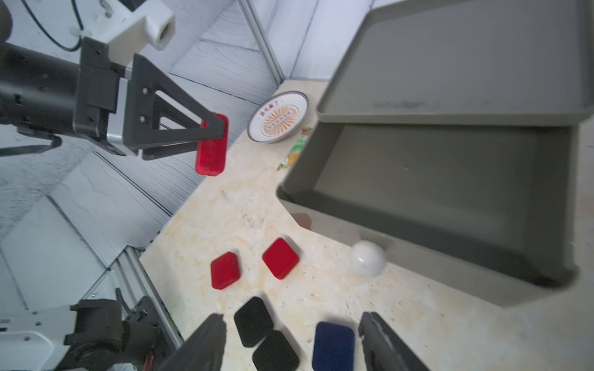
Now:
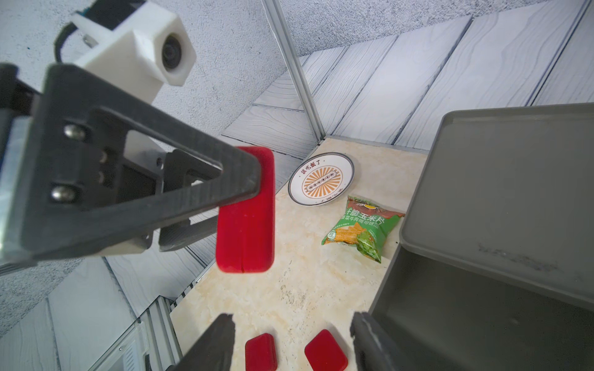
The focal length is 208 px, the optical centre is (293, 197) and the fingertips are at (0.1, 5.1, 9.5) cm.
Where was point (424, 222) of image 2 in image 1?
[341, 99]
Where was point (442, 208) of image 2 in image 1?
[355, 85]
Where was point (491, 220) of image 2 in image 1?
[388, 84]
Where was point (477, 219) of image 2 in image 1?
[378, 86]
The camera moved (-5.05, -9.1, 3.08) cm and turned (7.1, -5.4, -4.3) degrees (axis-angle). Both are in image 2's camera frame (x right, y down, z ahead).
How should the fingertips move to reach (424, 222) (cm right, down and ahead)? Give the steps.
Match in image 1: (341, 99)
Lens distortion: small, but non-square pixels can throw off triangulation
Depth: about 20.2 cm
Right of the camera = (x - centre x) * depth / focal length = (424 - 293) * 20.2 / 208 = 12.7 cm
Down from the camera = (y - centre y) * depth / focal length = (222 - 197) * 20.2 / 208 = 2.4 cm
From the fingertips = (right, down, depth) - fingertips = (12.7, 2.4, 20.2) - (0.1, 5.1, 9.5) = (12.6, -2.7, 10.7) cm
Would closing now pinch that exact spot? no
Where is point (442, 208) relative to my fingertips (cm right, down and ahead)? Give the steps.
Match in image 1: (355, 85)
Lens distortion: small, but non-square pixels can throw off triangulation
Depth: about 20.4 cm
Right of the camera = (x - centre x) * depth / focal length = (442 - 293) * 20.4 / 208 = 14.6 cm
Down from the camera = (y - centre y) * depth / focal length = (208 - 197) * 20.4 / 208 = 1.1 cm
From the fingertips = (right, down, depth) - fingertips = (14.6, 1.1, 20.4) - (0.1, 5.1, 9.5) = (14.5, -4.0, 10.9) cm
Would closing now pinch that exact spot? no
